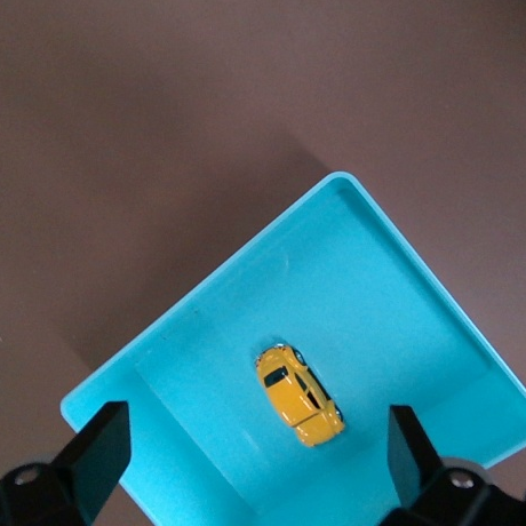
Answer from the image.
from the fingertips, is the car at (300, 395) under 500 mm away -> Yes.
Advance the TCP 100 mm along its approach direction: would it remain short of the bin at (404, 321)? -> Yes.
The bin at (404, 321): left or right of the hand? -> The bin at (404, 321)? right.
